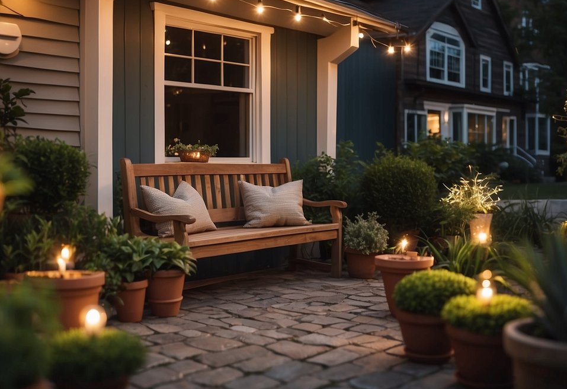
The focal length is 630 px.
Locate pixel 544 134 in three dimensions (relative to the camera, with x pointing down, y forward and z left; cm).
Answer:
(-224, 2398, -968)

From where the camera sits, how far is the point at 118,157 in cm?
534

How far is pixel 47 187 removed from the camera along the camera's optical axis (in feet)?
13.2

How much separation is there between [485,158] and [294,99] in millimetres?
11281

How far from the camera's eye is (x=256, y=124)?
6.60 m

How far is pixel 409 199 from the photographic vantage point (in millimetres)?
6410

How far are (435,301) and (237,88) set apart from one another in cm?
374

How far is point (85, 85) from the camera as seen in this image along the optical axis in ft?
16.3

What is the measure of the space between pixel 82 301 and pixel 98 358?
1.12 metres

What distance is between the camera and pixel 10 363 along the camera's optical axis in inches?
80.0

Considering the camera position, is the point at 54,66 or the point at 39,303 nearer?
the point at 39,303

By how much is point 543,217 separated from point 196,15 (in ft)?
14.5

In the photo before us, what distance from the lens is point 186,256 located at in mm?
4441

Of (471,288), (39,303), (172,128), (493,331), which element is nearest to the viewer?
(39,303)

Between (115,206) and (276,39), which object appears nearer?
(115,206)

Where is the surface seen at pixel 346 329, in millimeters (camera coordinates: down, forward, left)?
(865, 4097, -404)

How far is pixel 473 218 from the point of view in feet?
21.8

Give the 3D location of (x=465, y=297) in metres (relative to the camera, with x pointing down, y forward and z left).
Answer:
(0.50, 3.17, -0.89)

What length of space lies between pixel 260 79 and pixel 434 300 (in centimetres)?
379

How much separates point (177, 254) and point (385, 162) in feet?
9.58

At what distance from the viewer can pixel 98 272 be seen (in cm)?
358

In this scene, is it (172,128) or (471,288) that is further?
(172,128)

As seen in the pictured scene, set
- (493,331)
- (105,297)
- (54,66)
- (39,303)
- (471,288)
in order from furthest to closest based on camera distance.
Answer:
(54,66) > (105,297) > (471,288) > (493,331) > (39,303)
